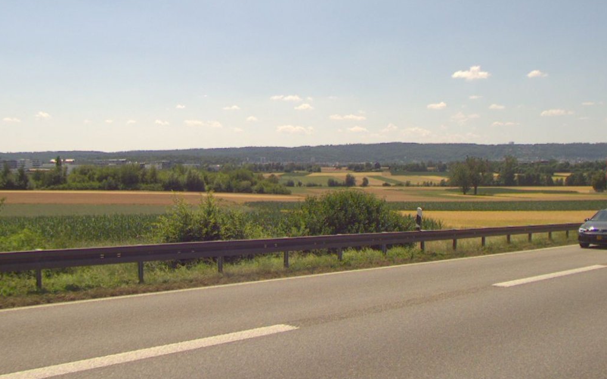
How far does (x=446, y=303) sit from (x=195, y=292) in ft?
13.1

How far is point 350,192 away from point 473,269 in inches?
324

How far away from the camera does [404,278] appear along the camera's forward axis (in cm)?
1223

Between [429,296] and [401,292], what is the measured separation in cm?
57

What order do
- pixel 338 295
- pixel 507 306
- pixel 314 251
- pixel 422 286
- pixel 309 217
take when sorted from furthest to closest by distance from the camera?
1. pixel 309 217
2. pixel 314 251
3. pixel 422 286
4. pixel 338 295
5. pixel 507 306

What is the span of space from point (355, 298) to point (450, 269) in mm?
5274

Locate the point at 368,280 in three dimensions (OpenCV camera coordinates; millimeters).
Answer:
(1217, 1723, 11738)

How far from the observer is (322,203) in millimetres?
21254

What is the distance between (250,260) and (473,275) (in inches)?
215

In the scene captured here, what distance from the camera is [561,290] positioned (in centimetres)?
1072

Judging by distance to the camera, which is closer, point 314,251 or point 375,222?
point 314,251

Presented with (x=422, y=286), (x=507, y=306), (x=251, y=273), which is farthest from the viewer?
(x=251, y=273)

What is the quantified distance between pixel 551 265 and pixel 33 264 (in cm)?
1179

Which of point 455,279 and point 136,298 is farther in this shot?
point 455,279

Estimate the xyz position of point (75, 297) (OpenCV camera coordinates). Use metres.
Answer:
(-3.63, 1.66, 9.01)

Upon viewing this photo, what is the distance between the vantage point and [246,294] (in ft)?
31.7

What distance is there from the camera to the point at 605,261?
16.7m

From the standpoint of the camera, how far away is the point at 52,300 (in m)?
8.70

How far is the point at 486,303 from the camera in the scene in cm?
926

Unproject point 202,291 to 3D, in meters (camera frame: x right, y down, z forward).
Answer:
(-1.71, 1.66, 9.77)

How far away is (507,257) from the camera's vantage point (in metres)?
17.5

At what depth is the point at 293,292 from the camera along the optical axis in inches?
392

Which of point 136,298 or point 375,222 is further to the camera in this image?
point 375,222
